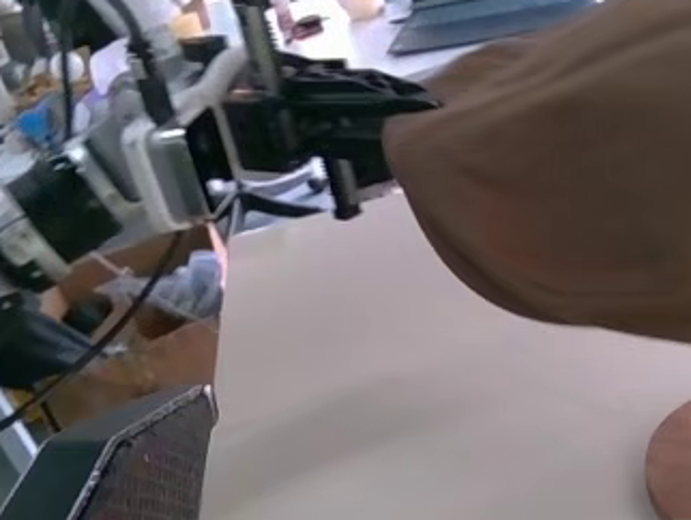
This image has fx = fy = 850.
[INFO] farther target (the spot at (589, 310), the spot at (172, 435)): The spot at (589, 310).
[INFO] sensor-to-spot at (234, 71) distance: 393 mm.
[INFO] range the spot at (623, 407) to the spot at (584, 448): 41 mm.
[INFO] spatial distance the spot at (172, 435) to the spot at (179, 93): 314 mm.
